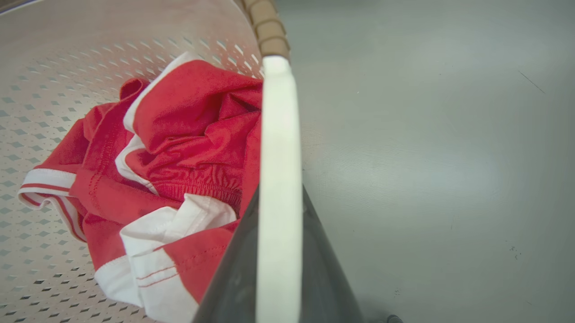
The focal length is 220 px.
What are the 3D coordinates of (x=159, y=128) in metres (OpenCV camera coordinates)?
(-0.093, -0.037, 0.159)

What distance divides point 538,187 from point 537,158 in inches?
1.41

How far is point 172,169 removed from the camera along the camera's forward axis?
0.168 m

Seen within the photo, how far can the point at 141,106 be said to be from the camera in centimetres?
15.2

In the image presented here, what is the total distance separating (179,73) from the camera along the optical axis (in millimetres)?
152

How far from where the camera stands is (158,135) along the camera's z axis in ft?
0.527

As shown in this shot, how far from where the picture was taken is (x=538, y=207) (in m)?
0.258

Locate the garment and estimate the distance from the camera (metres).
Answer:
(188, 135), 0.174 metres

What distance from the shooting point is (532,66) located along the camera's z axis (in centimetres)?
25.3

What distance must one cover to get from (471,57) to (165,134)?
13.46 inches

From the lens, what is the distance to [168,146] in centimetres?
16.6

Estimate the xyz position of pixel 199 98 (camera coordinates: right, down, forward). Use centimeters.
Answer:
(-6.5, -6.0, 16.0)

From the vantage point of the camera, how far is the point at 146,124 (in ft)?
0.505
